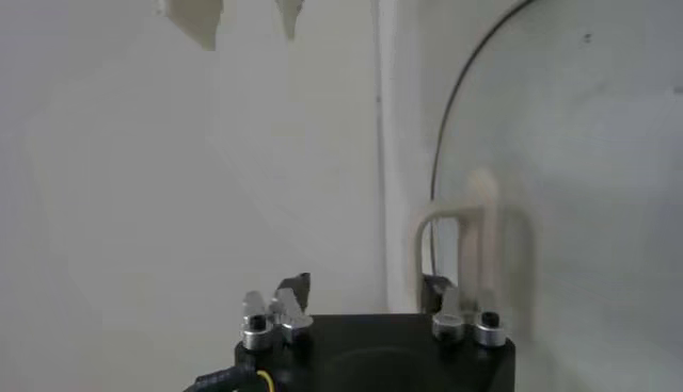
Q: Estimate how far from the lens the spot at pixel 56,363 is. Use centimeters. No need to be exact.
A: About 58 cm.
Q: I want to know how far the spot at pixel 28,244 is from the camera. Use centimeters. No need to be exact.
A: 55 cm.
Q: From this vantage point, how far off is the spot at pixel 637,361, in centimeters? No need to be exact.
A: 13 cm, roughly.
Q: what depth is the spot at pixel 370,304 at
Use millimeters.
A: 610 mm, roughly.
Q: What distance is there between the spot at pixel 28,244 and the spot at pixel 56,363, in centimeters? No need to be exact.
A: That's roughly 21 cm.
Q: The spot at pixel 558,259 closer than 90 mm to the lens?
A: no
